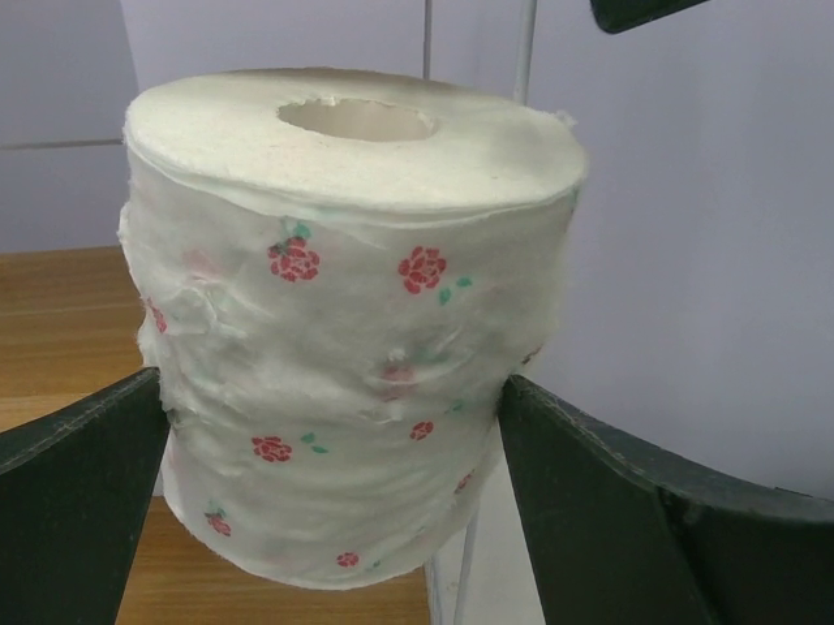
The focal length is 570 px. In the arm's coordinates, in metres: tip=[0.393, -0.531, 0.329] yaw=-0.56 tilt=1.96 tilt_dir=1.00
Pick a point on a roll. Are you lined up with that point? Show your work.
Roll: at (353, 198)
Where the gripper would land, going straight down: (342, 525)
Offset right in the picture ≈ 0.008 m
Offset up in the picture ≈ -0.036 m (as if seen from straight overhead; perspective puts the point's pixel above the landing spot)
Picture right, in the arm's axes = (cos(yaw), sin(yaw)) = (cos(-0.56), sin(-0.56)) = (0.847, -0.531)
Picture up, in the arm's axes = (-sin(yaw), cos(yaw)) = (0.531, 0.847)
Move = offset right × picture right + offset up × picture up = 0.008 × (0.847, -0.531) + (-0.036) × (0.531, 0.847) = (-0.012, -0.035) m
Goal = tip + move = (0.393, -0.531) + (-0.012, -0.035) = (0.381, -0.566) m
Length of the move = √((-0.012)² + (-0.035)²) = 0.037 m
Lined up (within 0.02 m)? 0.037 ≥ 0.02, so no
